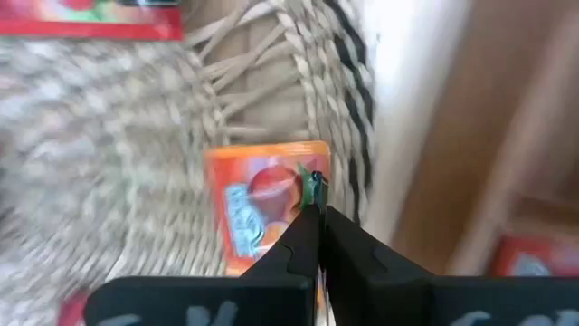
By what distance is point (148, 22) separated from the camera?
10.6cm

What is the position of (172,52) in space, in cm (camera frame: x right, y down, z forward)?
(-4.5, -4.2, 11.0)

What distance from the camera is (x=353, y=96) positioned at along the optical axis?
117 mm

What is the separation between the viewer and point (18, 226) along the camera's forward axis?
12.9cm

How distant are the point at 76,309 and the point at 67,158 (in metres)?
0.078

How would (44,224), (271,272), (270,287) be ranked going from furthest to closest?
(44,224) > (271,272) > (270,287)

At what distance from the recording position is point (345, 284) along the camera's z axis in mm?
72

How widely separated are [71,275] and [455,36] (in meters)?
0.202

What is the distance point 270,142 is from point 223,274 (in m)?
0.071

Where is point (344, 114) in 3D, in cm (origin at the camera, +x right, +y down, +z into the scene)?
(2.1, -2.0, 11.8)

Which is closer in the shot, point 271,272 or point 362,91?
point 271,272

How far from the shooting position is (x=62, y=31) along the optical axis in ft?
0.347

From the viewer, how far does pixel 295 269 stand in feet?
0.199

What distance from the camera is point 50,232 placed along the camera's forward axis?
0.132 meters

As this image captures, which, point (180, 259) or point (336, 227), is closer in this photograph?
point (336, 227)

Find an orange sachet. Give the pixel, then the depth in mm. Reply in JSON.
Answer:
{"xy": [262, 213], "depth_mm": 123}

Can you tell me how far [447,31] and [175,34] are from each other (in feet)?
0.345

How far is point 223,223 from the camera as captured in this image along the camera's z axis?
0.419 ft
